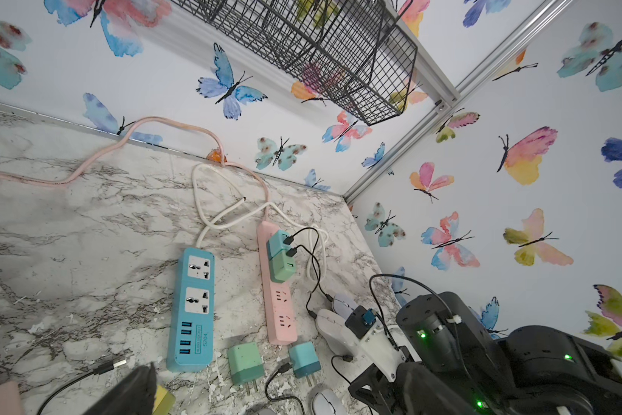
Horizontally, the white mouse at column 343, row 341 is offset from the gripper to the right.
For the fingertips to be even with the power strip at column 189, row 357, the arm must advance six inches.
The gripper's remaining advance to be level with the white mouse at column 343, row 341 is eleven inches.
